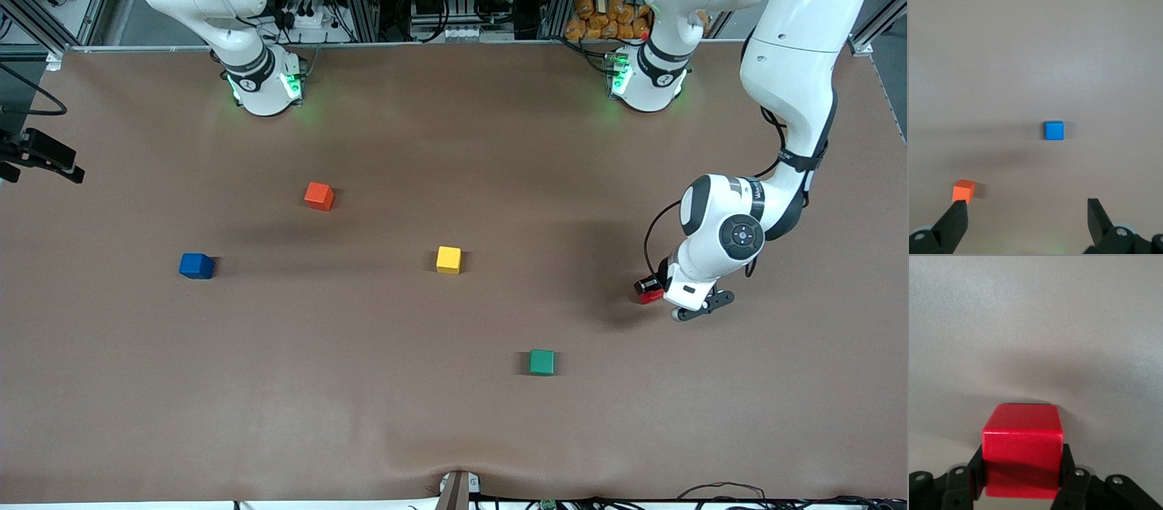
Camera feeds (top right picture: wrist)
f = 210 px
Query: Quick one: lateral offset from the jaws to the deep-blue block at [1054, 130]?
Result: right 51 millimetres
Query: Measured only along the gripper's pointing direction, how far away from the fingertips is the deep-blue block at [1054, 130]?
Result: 409 millimetres
